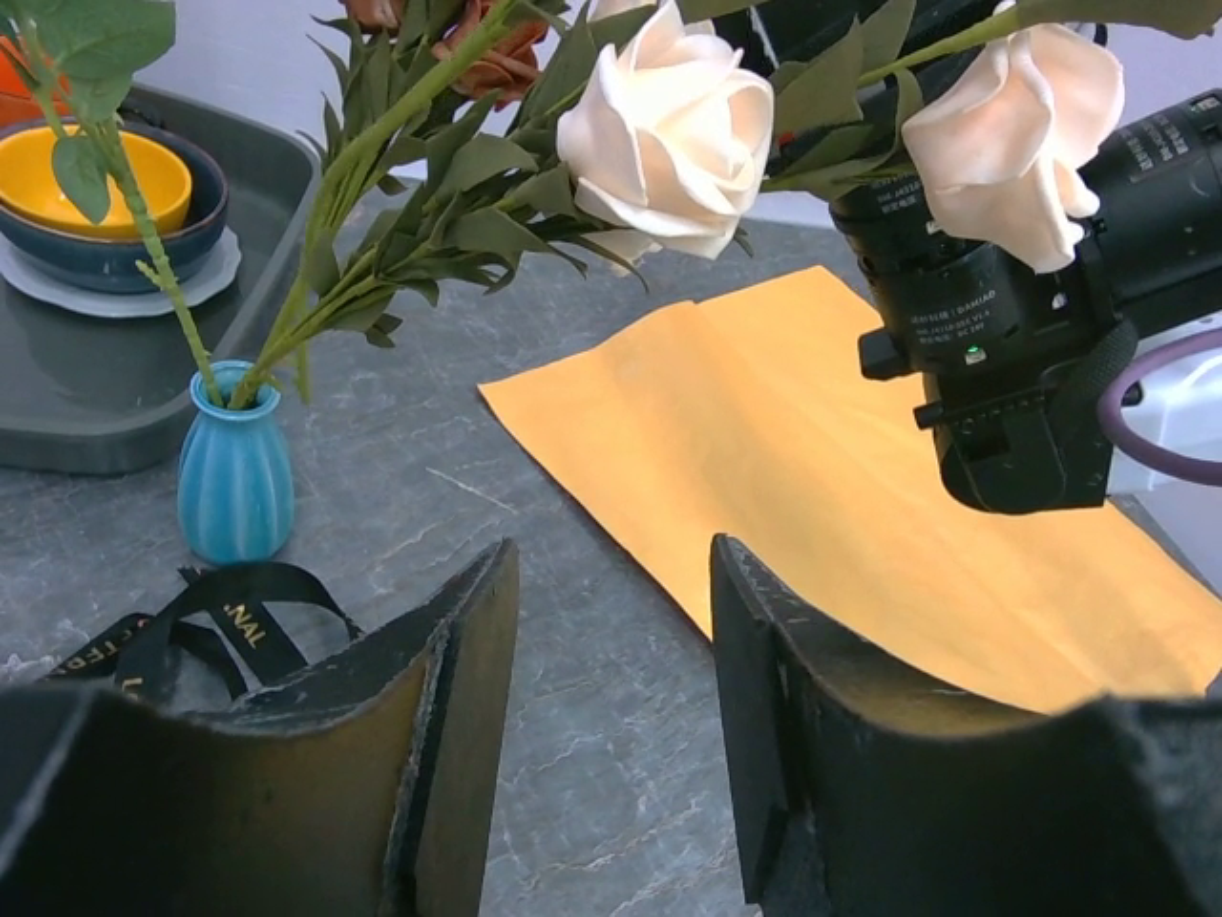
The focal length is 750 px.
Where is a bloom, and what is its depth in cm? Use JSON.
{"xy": [663, 138], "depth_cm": 13.3}
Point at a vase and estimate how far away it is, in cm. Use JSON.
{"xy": [235, 469], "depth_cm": 36.5}
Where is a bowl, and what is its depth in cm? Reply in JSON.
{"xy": [31, 191], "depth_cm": 47.4}
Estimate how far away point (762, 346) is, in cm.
75.1
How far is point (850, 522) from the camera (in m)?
0.621
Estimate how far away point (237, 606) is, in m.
0.413
